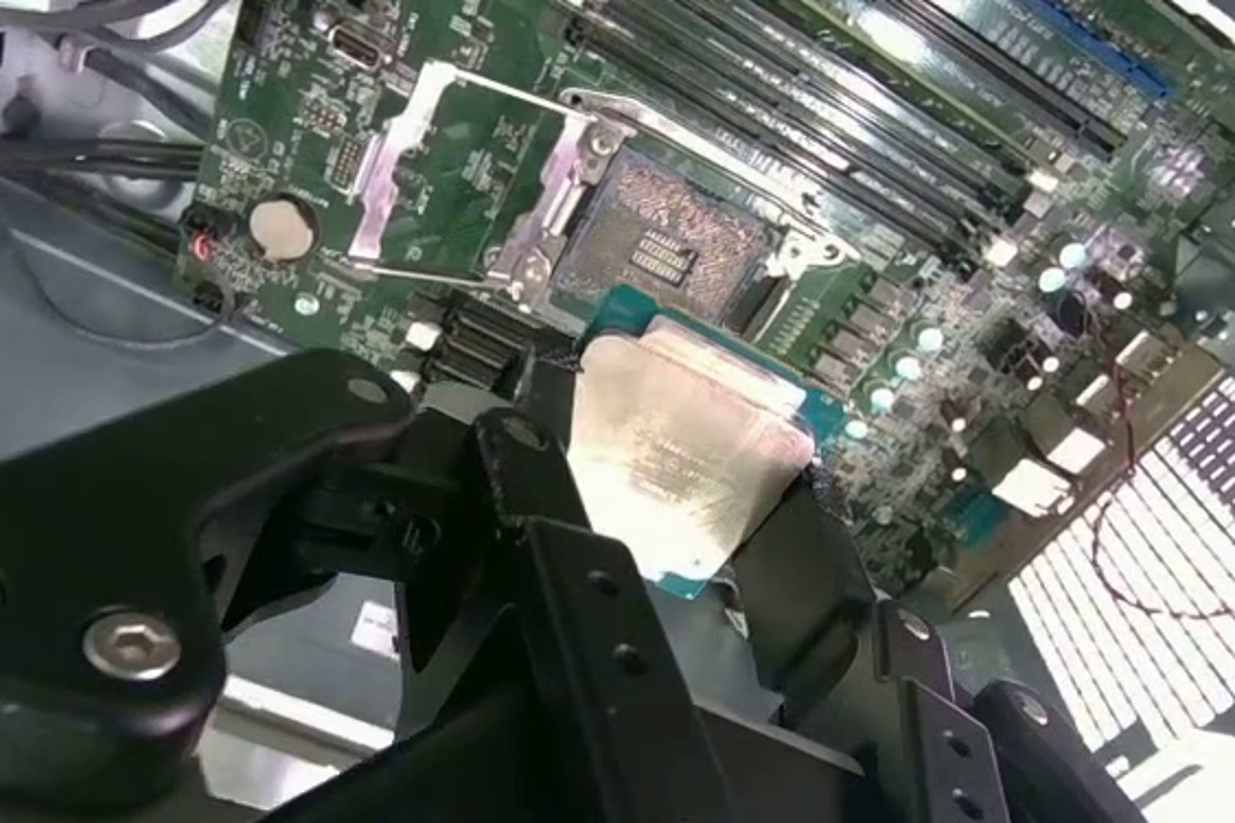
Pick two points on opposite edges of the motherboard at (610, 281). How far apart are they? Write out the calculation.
True span ≈ 33.2 cm
Edges: (185, 281), (1174, 281)
Span in the image = 1174 − 185 = 989 px
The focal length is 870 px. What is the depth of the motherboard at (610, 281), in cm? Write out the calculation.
Depth = focal length × true span ÷ span in the image = 870 × 33.2 ÷ 989 = 29.2 cm
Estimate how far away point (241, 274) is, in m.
0.294
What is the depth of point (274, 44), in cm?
25.2
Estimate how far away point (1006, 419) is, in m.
0.315
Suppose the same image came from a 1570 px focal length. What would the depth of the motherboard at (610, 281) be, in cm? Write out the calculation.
Depth = focal length × true span ÷ span in the image = 1570 × 33.2 ÷ 989 = 52.7 cm
